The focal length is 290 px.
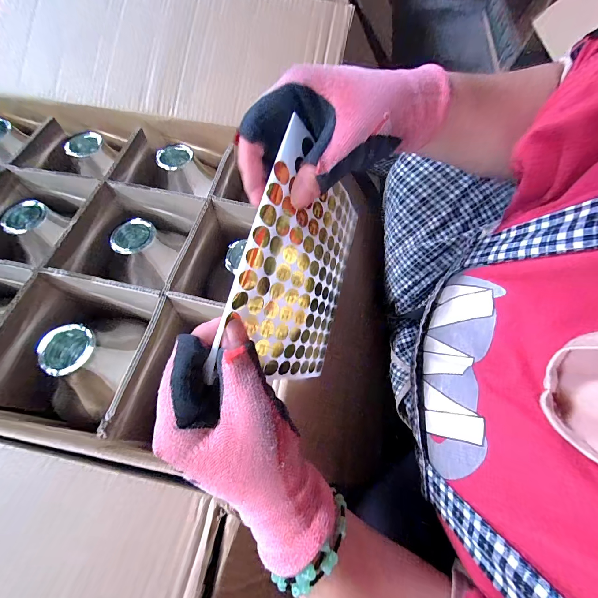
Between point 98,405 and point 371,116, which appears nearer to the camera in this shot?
point 371,116

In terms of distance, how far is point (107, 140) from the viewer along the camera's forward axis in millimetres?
489

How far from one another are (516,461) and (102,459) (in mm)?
298

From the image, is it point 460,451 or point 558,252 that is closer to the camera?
point 558,252

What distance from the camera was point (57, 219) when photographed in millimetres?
390

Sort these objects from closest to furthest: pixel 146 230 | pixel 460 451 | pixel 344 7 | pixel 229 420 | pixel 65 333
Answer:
pixel 229 420
pixel 460 451
pixel 65 333
pixel 146 230
pixel 344 7

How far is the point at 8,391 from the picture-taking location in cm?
29.8

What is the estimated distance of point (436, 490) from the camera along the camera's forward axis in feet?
0.700

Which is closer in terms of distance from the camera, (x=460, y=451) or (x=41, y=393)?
(x=460, y=451)

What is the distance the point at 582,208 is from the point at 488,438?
5.85 inches

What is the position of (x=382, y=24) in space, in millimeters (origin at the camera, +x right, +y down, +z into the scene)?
(361, -1183, 1251)

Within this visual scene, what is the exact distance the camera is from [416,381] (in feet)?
0.818

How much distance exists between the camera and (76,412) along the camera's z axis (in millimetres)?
328

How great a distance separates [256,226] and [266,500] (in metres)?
0.146

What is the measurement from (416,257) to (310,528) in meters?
0.328

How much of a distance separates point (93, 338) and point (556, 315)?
1.299 feet

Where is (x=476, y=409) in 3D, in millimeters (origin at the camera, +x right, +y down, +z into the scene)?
(120, 74, 195)

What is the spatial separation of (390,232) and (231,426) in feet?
1.179

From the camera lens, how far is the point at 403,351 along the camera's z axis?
14.95 inches

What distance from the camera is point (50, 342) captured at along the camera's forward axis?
0.931 ft

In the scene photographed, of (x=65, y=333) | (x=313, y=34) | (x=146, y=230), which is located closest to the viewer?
(x=65, y=333)

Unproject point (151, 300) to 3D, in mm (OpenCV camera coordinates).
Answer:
(-161, 2, 317)

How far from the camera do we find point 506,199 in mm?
357
